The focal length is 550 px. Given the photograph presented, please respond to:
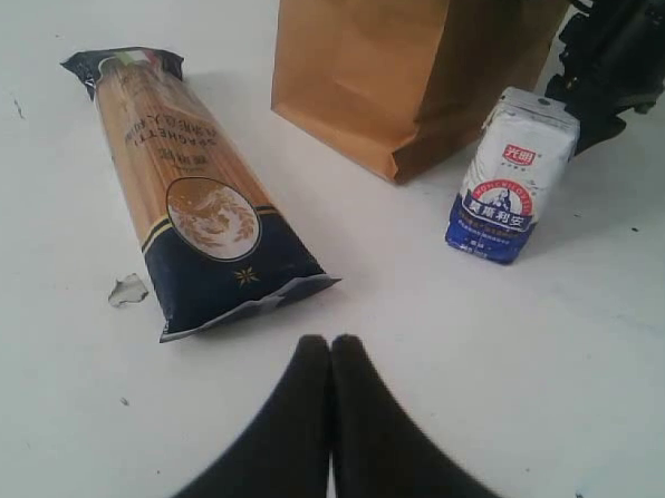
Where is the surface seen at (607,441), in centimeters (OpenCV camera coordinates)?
(13.7, 9.6, 28.4)

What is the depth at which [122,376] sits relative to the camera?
26.7 centimetres

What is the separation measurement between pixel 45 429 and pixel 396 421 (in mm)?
217

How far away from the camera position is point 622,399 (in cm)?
30.4

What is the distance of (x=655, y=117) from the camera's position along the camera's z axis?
0.566m

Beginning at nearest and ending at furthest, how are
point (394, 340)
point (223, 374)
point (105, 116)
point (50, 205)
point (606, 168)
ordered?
1. point (223, 374)
2. point (394, 340)
3. point (50, 205)
4. point (105, 116)
5. point (606, 168)

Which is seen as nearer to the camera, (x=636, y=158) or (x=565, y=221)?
(x=565, y=221)

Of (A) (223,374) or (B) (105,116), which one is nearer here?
(A) (223,374)

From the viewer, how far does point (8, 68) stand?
452mm

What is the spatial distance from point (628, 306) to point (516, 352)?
96 mm

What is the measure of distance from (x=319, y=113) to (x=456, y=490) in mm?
389

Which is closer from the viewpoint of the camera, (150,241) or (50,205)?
(150,241)

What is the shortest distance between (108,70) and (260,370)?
26.3cm

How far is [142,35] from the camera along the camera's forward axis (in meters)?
0.538

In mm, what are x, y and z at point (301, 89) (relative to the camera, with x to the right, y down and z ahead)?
(-24, -125, 427)

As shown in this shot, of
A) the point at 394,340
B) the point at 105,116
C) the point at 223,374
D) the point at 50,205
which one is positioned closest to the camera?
the point at 223,374

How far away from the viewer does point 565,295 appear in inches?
13.98

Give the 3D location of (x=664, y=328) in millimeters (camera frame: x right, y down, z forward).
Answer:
(204, 48, 347)

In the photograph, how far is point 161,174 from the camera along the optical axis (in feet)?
1.048

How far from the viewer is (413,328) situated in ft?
1.042

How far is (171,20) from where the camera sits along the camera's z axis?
1.875 feet

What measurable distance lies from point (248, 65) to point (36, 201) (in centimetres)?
25.8

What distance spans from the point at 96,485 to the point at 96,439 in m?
0.020
